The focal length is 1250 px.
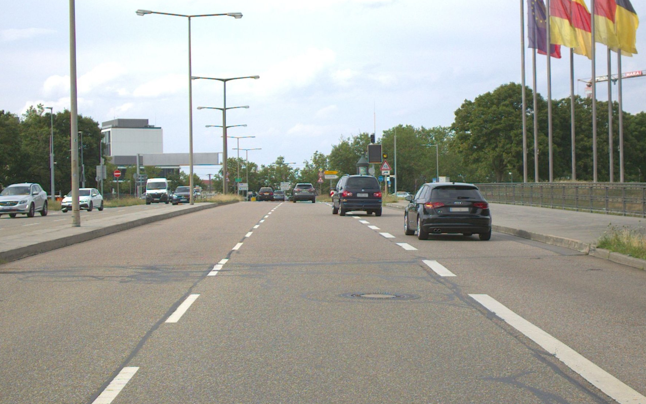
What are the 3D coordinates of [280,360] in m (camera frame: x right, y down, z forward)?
(-0.35, 1.31, 10.39)

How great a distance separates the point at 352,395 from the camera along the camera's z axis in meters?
8.88

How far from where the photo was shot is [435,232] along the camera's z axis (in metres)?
29.6

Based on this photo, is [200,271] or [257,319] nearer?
[257,319]

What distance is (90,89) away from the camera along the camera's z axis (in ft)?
106

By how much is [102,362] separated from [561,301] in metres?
7.10

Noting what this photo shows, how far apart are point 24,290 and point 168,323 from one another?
3883 millimetres

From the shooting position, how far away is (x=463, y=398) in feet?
28.7

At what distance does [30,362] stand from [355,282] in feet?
26.4

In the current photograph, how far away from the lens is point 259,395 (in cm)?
885

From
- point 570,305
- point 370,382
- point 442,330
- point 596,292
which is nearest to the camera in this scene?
point 370,382

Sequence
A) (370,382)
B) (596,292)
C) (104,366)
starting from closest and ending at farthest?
(370,382) < (104,366) < (596,292)

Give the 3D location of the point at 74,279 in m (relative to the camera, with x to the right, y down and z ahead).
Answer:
(-3.52, 1.09, 17.74)

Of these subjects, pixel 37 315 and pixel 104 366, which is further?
pixel 37 315

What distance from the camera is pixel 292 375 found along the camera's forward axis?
378 inches

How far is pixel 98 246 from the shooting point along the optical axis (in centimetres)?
2489

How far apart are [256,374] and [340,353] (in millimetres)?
1247

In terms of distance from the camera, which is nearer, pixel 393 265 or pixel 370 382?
pixel 370 382

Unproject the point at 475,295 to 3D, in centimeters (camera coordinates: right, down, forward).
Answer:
(196, 119, 1608)

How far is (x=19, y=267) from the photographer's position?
1966 centimetres

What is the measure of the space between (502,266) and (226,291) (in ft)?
21.0

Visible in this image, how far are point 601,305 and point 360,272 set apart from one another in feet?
17.3

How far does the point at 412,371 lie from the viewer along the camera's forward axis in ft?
32.2
